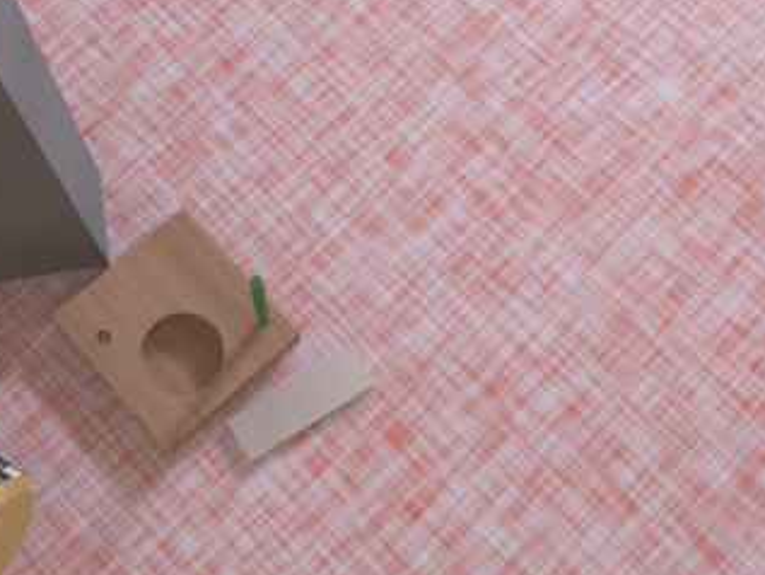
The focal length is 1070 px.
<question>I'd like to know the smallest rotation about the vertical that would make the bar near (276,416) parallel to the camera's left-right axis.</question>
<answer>About 33°</answer>
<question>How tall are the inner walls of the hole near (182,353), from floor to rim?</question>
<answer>About 1.1 cm</answer>
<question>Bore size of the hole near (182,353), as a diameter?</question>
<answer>About 3.6 cm</answer>
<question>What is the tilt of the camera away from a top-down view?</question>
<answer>About 17°</answer>
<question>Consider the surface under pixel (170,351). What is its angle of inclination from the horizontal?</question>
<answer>About 0°</answer>
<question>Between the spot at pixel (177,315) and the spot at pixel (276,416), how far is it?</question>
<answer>About 6.2 cm</answer>
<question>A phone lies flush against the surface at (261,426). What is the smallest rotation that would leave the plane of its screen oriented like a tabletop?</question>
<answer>About 0°</answer>
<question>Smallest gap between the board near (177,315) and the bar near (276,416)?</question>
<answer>About 0.5 cm</answer>
